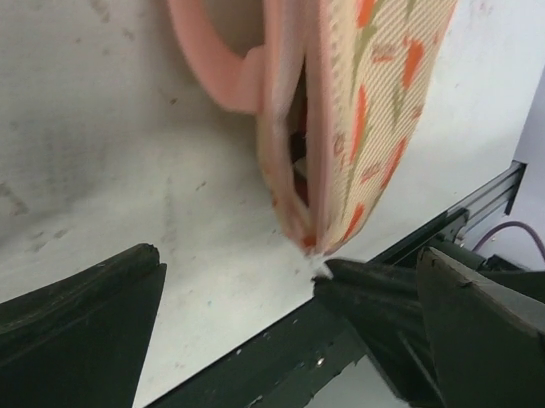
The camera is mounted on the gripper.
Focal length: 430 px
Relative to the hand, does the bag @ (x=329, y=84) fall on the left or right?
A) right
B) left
A
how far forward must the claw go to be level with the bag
1.2 in.
